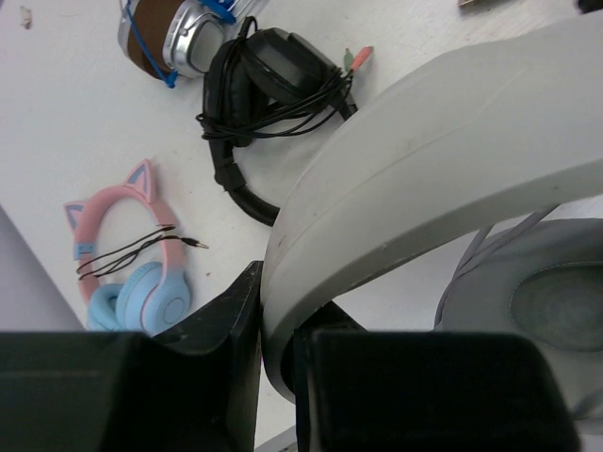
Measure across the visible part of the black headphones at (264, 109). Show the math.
Real size ~ 16.0 cm
Opposite edges: (214, 179), (312, 46)
Size in the image = sqrt((312 - 214)**2 + (179 - 46)**2) = 165 px
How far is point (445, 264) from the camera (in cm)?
34.6
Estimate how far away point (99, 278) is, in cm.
51.6
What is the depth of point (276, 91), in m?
0.307
